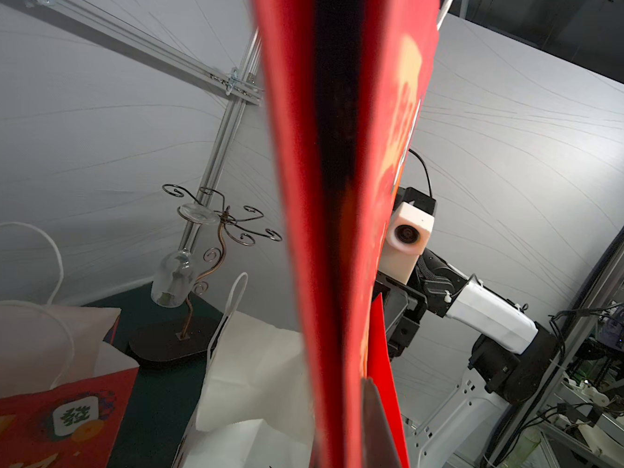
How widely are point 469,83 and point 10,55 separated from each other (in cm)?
82.3

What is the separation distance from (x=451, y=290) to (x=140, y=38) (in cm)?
63.6

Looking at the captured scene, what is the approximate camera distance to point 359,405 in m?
0.080

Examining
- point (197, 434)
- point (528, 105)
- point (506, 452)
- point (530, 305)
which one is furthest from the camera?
point (506, 452)

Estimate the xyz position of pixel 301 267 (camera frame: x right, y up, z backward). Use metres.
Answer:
(-0.002, -0.007, -0.072)

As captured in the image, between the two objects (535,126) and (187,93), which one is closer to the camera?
(535,126)

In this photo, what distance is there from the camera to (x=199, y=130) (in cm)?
87.0

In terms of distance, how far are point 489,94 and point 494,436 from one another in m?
0.802

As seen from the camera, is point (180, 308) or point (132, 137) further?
point (180, 308)

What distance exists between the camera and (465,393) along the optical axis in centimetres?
50.7

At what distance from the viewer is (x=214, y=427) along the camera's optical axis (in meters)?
0.348

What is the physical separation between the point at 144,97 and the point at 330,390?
2.522 feet

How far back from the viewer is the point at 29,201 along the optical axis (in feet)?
2.026

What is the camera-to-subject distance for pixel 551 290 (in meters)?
0.678

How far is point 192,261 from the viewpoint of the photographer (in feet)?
2.077

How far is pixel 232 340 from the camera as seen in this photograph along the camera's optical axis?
489mm

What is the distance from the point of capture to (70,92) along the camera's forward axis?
22.89 inches

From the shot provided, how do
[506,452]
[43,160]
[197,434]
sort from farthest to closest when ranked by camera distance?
[506,452] > [43,160] > [197,434]

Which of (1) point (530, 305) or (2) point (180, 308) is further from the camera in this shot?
(2) point (180, 308)

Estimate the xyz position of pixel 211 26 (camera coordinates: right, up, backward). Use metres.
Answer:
(-0.224, 0.444, -0.735)

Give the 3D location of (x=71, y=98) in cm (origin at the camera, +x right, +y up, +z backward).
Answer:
(-40.3, 21.7, -58.6)

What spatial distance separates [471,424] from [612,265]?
1.527 feet

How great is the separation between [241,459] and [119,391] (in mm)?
147
